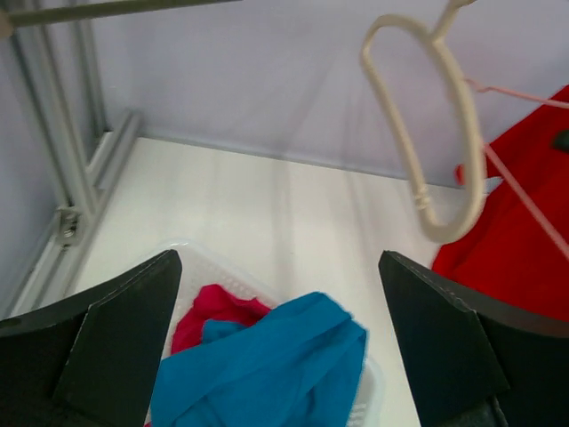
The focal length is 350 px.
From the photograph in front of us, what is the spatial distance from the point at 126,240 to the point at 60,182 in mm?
150

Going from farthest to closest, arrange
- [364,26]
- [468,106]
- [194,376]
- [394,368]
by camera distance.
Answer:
[364,26] → [394,368] → [194,376] → [468,106]

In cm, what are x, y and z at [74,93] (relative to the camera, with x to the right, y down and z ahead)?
(-38.9, -22.6, 63.1)

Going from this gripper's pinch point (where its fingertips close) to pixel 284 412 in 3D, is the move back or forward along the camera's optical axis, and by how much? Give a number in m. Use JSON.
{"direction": "forward", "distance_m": 0.180}

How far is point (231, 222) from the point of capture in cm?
67.3

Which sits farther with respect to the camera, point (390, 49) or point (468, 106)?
point (390, 49)

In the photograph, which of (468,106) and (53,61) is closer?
(468,106)

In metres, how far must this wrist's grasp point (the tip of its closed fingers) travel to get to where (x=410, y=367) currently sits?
0.063

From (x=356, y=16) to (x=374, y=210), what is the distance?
0.398 m

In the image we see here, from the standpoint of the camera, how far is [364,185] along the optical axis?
0.851 meters

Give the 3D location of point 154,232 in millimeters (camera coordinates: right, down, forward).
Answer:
(-234, 28, 616)

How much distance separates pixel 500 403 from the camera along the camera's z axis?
0.220 feet

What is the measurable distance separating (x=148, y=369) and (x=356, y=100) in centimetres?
73.7

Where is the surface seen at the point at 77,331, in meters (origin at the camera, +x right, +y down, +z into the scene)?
(-0.049, 0.027, 0.081)

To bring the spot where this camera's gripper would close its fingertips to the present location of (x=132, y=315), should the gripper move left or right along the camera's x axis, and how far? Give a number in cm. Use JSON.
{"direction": "left", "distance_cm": 4.6}

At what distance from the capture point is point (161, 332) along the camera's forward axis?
0.130 m

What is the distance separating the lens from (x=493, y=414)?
0.071 meters

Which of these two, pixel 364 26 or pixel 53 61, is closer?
pixel 53 61

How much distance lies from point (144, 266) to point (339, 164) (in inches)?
31.22

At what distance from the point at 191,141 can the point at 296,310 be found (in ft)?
1.742

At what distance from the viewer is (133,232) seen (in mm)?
606

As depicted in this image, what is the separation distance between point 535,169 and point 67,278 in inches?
31.26

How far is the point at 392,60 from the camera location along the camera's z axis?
0.693m

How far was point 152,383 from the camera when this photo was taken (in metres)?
0.122

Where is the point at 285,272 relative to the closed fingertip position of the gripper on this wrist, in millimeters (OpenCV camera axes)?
(2, 81, 476)

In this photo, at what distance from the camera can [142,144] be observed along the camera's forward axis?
761 mm

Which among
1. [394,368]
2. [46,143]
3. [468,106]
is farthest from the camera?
[394,368]
